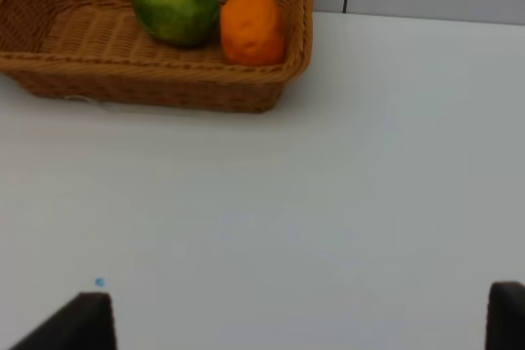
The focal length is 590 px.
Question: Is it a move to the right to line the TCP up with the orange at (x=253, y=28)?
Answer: Nope

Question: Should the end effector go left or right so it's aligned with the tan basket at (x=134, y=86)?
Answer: Left

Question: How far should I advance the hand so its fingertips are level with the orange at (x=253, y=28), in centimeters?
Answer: 43.0 cm

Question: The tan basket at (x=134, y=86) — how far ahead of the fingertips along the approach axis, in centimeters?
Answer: 40.9 cm

